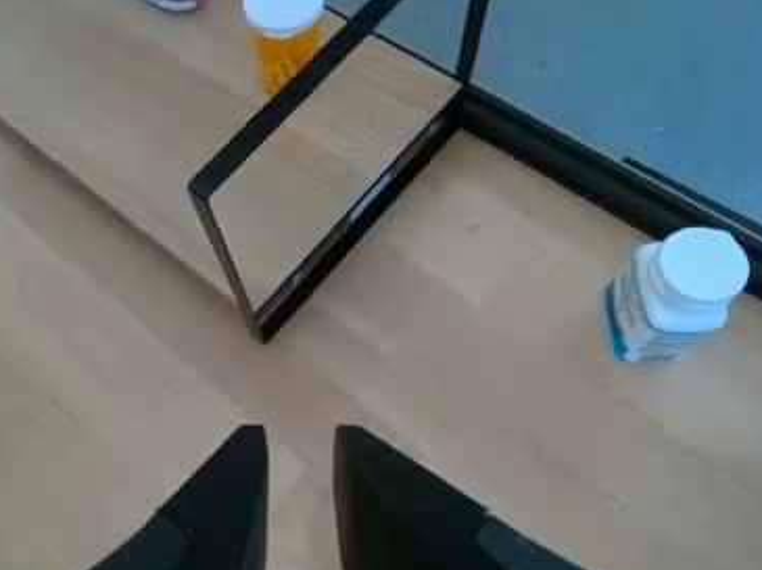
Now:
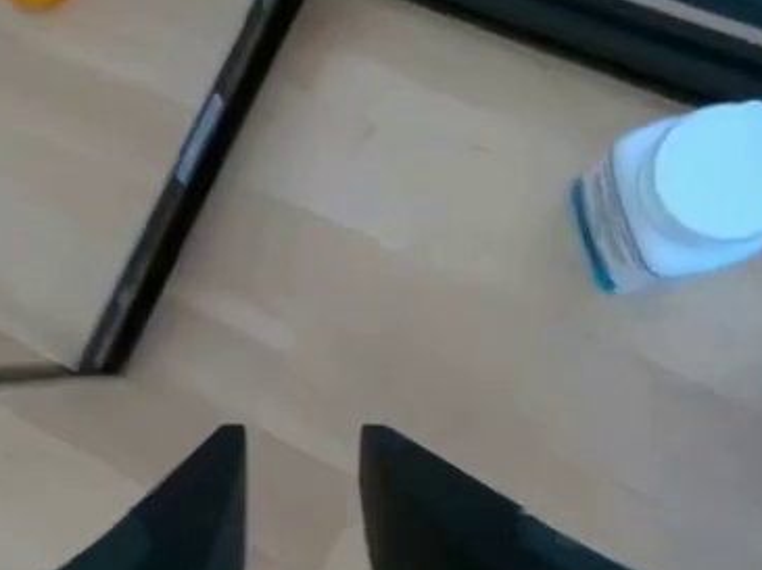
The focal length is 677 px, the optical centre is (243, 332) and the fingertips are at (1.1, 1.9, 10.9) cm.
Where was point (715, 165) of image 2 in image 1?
[695, 255]
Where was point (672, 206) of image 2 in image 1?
[667, 274]
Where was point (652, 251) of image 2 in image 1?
[654, 312]
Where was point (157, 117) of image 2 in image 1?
[345, 177]
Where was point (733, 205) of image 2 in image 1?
[705, 280]
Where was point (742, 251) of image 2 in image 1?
[712, 321]
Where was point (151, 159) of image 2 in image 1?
[336, 201]
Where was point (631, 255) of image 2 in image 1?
[640, 318]
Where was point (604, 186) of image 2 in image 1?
[627, 277]
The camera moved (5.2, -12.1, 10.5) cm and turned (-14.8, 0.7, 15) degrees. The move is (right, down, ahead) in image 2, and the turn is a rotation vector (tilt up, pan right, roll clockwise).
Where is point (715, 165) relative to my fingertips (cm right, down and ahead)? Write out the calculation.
Match in image 1: (695, 255)
Lens distortion: small
Without the rotation = (695, 255) rotated by (14.8, -0.7, -15) degrees = (661, -56)
Disparity in y = -56 − 165 = -221 px
Pixels from centre = -56 − 332 = -388 px
Depth = (focal length × move down − pixels from centre × move ahead) / disparity = (677 × (-12.1) − (-388) × 10.5) / (-221) = (-8191.7 − (-4074)) / (-221) = -4117.7 / (-221) = 18.6 cm
Right of the camera ≈ 13.2 cm
Down from the camera ≈ -4.6 cm
Offset = (right, down, depth) − fingertips = (13.2, -4.6, 18.6) − (1.1, 1.9, 10.9) = (12.1, -6.5, 7.7) cm
Between the fingers? no
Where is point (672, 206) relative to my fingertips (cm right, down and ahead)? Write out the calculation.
Match in image 1: (667, 274)
Lens distortion: small
Without the rotation = (667, 274) rotated by (14.8, -0.7, -15) degrees = (634, -26)
Disparity in y = -26 − 206 = -232 px
Pixels from centre = -26 − 332 = -358 px
Depth = (focal length × move down − pixels from centre × move ahead) / disparity = (677 × (-12.1) − (-358) × 10.5) / (-232) = (-8191.7 − (-3759)) / (-232) = -4432.7 / (-232) = 19.1 cm
Right of the camera ≈ 12.3 cm
Down from the camera ≈ -3.6 cm
Offset = (right, down, depth) − fingertips = (12.3, -3.6, 19.1) − (1.1, 1.9, 10.9) = (11.2, -5.5, 8.2) cm
Between the fingers? no
